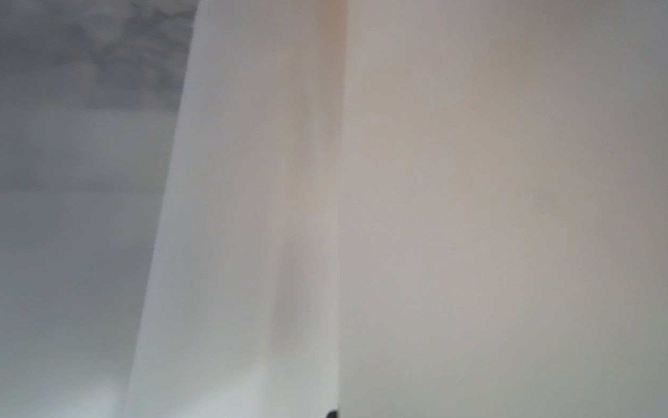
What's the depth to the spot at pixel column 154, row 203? It's roughly 12 centimeters from the lens.
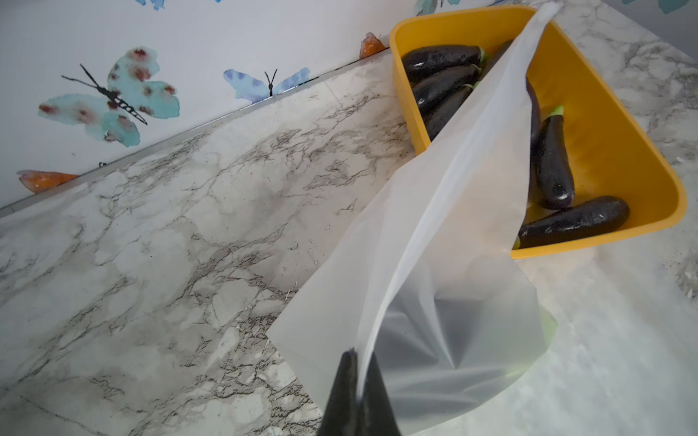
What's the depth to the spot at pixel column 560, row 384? It's roughly 25 centimeters from the lens.
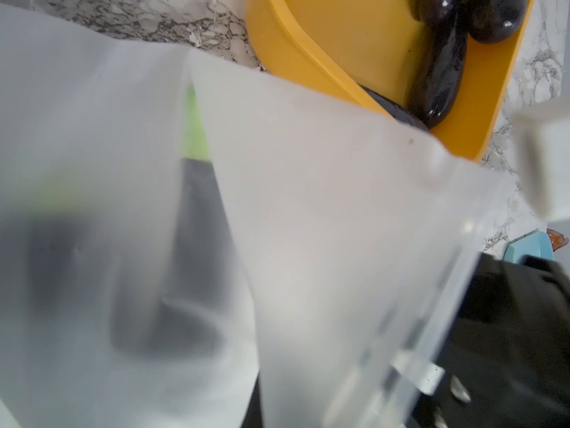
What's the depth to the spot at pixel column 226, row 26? It's roughly 19 centimeters from the lens.
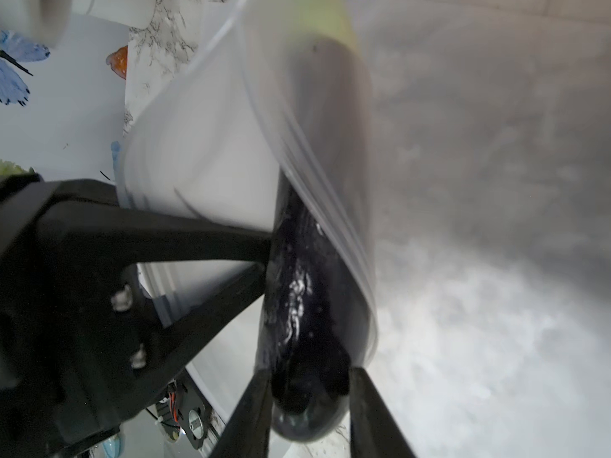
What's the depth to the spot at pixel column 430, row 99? It's roughly 16 centimeters from the lens.
